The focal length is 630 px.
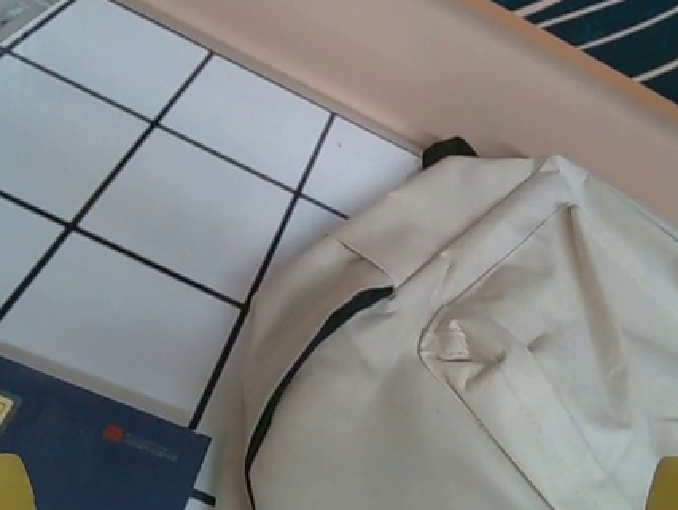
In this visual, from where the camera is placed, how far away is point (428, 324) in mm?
354

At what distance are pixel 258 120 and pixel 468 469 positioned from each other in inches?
10.34

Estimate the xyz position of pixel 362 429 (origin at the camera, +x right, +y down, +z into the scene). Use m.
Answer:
(0.011, 0.082, 0.296)

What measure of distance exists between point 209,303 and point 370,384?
0.304ft

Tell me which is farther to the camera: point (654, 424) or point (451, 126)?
point (451, 126)

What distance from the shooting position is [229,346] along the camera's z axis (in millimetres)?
316

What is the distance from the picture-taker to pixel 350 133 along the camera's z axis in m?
0.466

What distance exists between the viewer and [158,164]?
37.2cm

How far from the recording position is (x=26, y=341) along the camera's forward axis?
276 millimetres

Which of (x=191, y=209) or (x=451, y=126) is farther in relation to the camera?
(x=451, y=126)

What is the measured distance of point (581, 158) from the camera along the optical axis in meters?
0.491

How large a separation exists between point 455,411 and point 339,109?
0.829ft

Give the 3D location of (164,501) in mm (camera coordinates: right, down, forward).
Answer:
(-68, 96, 244)

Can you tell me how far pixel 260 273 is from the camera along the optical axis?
35.3 centimetres

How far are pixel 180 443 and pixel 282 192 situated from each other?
187 millimetres

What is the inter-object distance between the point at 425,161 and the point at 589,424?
0.219 meters

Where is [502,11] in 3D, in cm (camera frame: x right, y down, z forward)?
(11.2, -16.7, 43.4)

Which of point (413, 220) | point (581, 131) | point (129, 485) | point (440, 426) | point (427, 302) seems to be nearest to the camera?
point (129, 485)

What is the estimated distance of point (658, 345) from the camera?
0.391 m

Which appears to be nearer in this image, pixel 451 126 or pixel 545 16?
pixel 545 16

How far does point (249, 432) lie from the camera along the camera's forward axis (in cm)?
26.0

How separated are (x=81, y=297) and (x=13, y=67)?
169mm

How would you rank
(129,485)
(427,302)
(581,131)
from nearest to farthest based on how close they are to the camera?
(129,485) < (427,302) < (581,131)
